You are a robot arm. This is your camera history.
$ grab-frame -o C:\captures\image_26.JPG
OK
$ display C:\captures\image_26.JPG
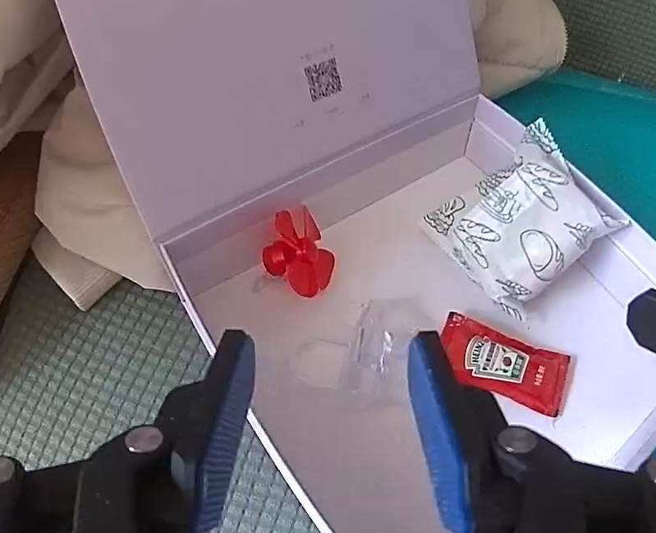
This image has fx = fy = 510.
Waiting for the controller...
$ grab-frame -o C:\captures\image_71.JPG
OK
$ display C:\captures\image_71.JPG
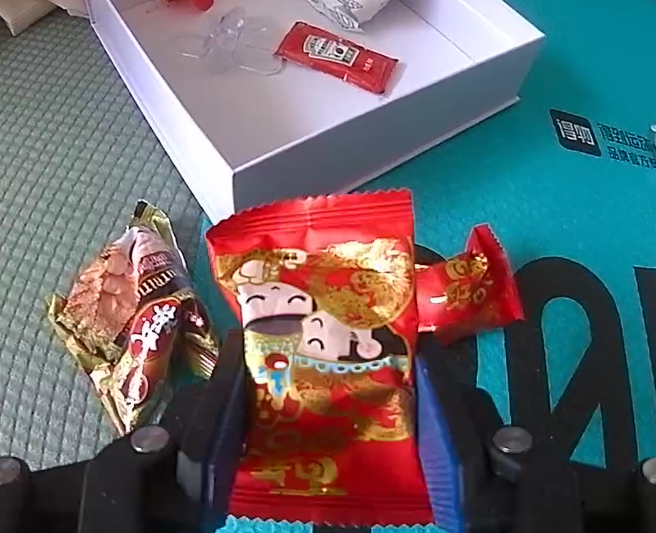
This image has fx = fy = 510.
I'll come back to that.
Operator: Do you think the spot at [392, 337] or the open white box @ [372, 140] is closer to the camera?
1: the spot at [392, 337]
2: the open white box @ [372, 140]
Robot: 1
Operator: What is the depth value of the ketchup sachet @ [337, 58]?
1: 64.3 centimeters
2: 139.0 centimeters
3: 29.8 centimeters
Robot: 3
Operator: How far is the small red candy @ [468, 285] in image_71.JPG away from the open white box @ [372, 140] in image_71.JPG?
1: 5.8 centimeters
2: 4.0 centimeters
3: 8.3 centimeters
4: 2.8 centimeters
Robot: 3
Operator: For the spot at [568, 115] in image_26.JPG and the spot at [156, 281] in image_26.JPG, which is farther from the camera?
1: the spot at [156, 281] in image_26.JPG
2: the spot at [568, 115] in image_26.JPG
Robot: 2
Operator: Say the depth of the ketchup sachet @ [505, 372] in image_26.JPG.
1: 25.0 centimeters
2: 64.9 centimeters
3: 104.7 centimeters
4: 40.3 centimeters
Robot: 1
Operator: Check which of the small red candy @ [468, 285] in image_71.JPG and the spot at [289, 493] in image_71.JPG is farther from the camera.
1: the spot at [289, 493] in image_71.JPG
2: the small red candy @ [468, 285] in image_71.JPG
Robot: 2
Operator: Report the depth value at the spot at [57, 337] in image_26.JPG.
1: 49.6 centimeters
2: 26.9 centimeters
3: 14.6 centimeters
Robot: 2
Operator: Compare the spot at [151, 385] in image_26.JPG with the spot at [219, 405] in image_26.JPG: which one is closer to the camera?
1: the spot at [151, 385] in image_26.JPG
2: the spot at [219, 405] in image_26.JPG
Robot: 2
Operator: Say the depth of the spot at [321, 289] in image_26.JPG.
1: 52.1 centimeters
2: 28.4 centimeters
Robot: 2
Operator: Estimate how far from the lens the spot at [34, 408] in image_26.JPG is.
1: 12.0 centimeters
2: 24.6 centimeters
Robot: 2
